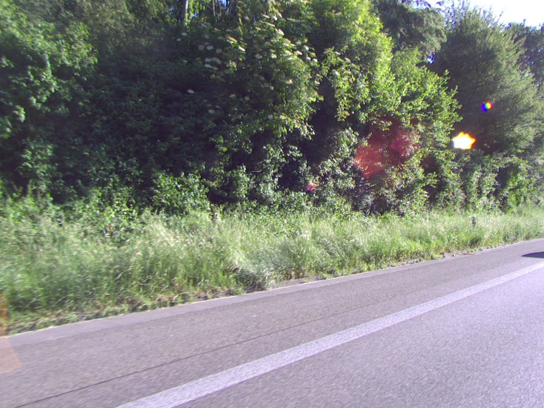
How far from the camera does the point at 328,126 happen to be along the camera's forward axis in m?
16.5

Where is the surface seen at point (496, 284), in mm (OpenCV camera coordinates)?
(4701, 1635, 8813)

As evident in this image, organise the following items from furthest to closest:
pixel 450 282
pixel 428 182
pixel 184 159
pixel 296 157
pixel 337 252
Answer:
pixel 428 182
pixel 296 157
pixel 184 159
pixel 337 252
pixel 450 282

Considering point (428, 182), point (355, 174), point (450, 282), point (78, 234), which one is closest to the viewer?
point (78, 234)

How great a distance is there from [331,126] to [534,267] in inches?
328

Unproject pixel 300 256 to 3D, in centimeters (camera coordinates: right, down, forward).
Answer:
(65, 115, 925)

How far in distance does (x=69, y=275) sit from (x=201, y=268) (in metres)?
2.36

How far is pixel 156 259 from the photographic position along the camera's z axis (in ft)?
22.0

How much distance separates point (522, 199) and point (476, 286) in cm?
4001

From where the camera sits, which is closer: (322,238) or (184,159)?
(322,238)

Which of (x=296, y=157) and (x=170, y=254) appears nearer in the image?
(x=170, y=254)

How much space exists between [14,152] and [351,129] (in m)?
13.7

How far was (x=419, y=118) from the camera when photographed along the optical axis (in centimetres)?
2327

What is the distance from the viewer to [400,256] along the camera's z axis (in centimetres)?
1282

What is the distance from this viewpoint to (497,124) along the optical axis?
3375 centimetres

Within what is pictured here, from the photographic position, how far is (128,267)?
20.5 ft

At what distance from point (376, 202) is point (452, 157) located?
37.4 ft

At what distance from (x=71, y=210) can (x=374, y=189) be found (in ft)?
46.8

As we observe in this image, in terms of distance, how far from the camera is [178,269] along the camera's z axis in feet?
22.8

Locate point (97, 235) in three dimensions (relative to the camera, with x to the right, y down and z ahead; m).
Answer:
(-3.64, 0.62, 8.20)

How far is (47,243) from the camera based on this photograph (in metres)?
7.17

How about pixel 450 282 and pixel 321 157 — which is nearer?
pixel 450 282

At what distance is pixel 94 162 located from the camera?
32.4 ft
